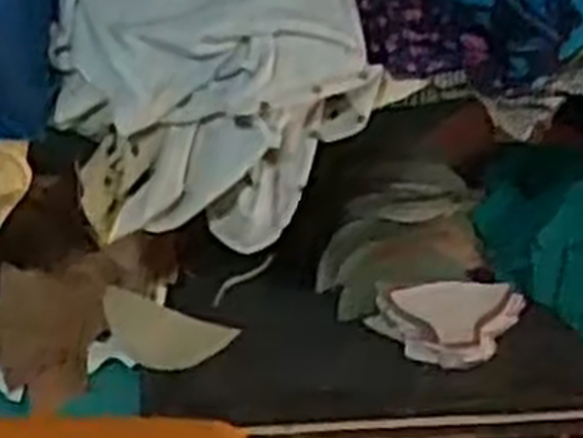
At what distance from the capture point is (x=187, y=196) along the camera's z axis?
0.693 metres

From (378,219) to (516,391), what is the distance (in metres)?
0.164

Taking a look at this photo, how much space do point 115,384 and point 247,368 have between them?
104mm

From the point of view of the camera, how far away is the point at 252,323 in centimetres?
89.9

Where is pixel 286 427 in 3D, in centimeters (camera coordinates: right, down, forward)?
(-0.4, 15.6, 84.6)

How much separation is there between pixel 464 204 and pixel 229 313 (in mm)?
210

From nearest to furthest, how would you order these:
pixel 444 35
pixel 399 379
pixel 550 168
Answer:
pixel 444 35
pixel 399 379
pixel 550 168

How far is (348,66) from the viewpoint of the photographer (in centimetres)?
67.6

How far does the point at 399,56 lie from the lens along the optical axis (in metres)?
0.702

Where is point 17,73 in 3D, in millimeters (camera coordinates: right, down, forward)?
(-164, -87, 658)

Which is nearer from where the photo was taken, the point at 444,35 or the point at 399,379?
the point at 444,35

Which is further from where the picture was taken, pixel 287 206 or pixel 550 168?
pixel 550 168

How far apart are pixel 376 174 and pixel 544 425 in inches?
9.63

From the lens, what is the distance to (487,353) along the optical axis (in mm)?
867

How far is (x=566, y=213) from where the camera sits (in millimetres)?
966

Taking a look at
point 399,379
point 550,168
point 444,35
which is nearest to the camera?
point 444,35

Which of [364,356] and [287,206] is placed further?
[364,356]

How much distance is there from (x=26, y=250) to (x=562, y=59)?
0.461 metres

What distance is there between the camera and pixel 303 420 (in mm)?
851

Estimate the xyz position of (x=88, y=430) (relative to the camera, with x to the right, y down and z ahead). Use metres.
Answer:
(-0.132, 0.138, 0.721)

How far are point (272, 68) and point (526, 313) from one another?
35.2 centimetres

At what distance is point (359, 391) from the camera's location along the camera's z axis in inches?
33.81

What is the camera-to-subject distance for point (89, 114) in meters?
0.672
